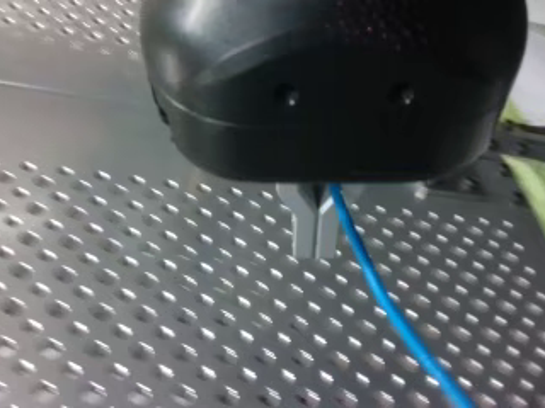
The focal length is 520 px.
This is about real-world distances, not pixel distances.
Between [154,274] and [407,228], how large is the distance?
0.560 feet

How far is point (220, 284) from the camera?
0.923 feet

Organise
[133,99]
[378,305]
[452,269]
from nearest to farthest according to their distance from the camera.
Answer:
[378,305] → [452,269] → [133,99]

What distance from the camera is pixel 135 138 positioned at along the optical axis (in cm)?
33.7

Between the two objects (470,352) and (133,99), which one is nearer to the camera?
(470,352)

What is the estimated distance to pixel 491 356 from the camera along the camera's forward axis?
295mm

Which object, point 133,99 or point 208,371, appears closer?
point 208,371

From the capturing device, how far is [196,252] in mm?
291

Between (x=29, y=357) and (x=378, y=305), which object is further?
(x=378, y=305)

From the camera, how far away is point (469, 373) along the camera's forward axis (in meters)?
0.284

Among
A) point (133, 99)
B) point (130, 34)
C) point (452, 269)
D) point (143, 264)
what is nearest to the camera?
point (143, 264)

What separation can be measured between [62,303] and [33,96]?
0.155 metres

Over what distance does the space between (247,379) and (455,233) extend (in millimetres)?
184

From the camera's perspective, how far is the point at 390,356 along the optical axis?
0.278m

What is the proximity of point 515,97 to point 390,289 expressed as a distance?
0.293m

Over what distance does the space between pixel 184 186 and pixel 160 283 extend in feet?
0.237

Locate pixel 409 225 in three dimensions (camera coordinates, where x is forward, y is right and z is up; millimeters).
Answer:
(349, 93, -14)

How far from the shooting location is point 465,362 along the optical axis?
0.288 metres

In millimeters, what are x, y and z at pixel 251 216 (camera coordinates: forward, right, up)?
(318, -13, -8)

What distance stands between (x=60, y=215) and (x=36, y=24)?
0.181 meters

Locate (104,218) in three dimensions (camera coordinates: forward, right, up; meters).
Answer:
(0.291, -0.094, -0.008)

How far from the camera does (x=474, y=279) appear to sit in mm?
331

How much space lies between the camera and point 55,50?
373mm
